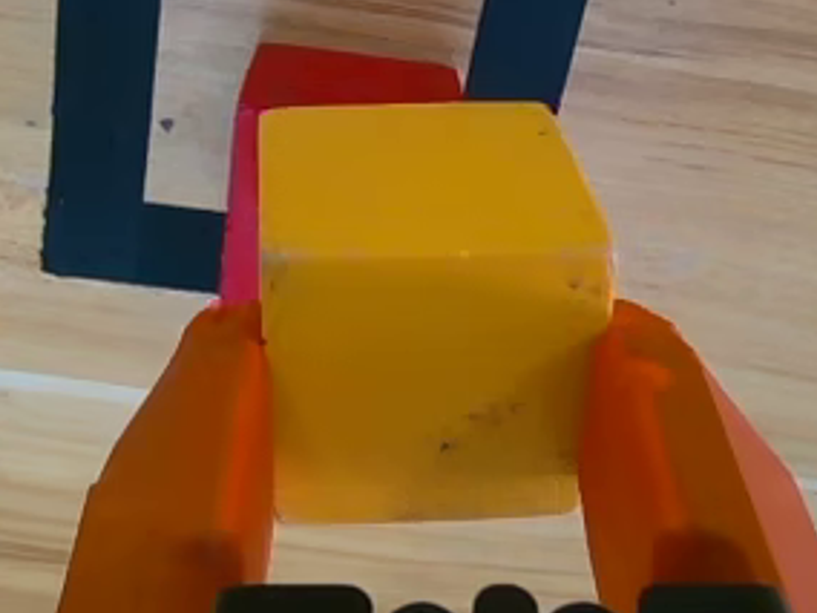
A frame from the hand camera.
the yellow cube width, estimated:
40 millimeters.
